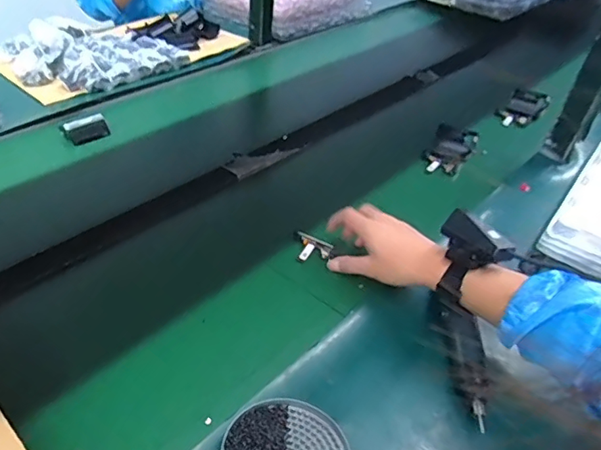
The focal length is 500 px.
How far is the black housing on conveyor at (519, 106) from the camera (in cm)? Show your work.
Opposite edges: (539, 92), (505, 126)
Actual span ≈ 9.7 cm
Span in pixels = √((539 − 505)² + (126 − 92)²) = 48 px
Depth = focal length × actual span / span in pixels = 500 × 9.7 / 48 = 101.0 cm
